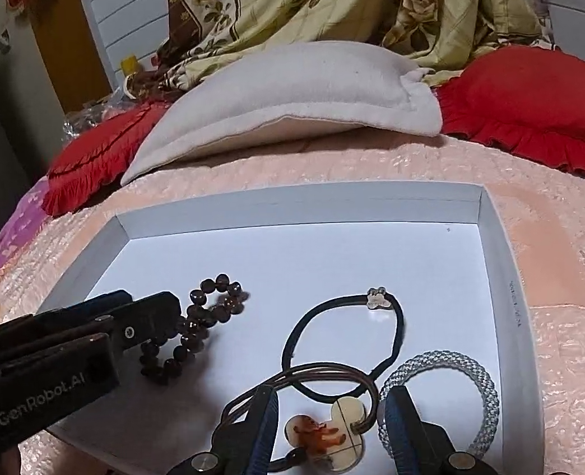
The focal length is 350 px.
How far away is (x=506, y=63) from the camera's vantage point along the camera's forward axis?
0.36 m

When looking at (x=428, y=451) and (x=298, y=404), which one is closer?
(x=428, y=451)

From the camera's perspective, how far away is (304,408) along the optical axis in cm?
14.7

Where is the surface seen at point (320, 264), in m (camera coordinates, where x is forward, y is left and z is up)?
(0.228, -0.018, -0.018)

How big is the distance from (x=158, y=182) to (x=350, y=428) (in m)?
0.40

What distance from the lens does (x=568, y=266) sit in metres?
0.17

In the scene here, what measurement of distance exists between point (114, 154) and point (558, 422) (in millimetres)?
596

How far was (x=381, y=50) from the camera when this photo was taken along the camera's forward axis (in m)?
0.45

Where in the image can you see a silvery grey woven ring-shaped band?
[458,393]

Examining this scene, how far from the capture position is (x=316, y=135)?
408 mm

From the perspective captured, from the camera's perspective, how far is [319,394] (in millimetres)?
150

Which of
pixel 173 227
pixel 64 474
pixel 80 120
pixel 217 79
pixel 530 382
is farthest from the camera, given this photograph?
pixel 80 120

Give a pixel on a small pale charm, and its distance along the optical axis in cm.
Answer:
(378, 299), 17.9 cm

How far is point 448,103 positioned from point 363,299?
0.33 metres

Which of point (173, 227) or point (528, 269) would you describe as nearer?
point (528, 269)

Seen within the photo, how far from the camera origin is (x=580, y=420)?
0.327 ft

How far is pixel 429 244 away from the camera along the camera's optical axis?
0.22 meters

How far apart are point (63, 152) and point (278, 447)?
68.6 cm

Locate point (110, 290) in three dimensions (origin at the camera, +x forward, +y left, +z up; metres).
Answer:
(0.278, 0.165, -0.040)
